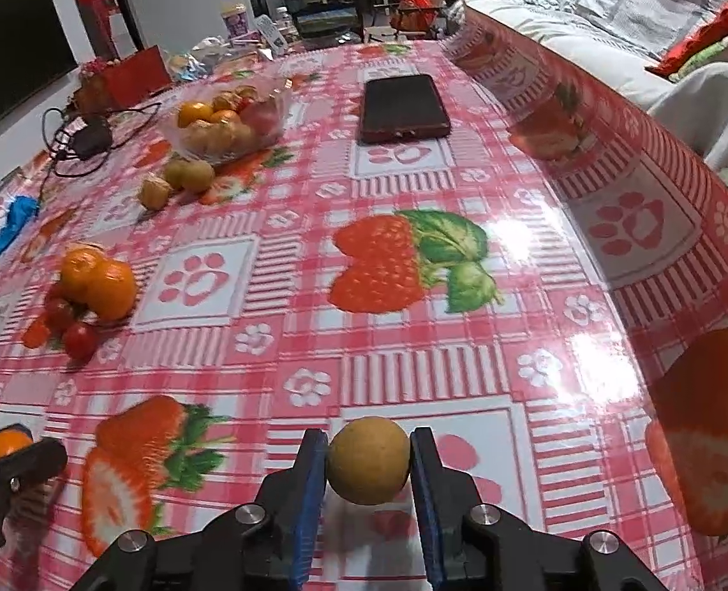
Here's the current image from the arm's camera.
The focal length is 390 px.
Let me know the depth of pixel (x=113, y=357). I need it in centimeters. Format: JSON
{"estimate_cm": 18.8}
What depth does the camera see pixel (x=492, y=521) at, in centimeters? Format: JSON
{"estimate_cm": 6.7}
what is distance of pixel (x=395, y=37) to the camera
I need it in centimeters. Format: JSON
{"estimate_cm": 194.1}
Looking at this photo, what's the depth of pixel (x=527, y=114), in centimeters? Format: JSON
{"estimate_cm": 29.1}
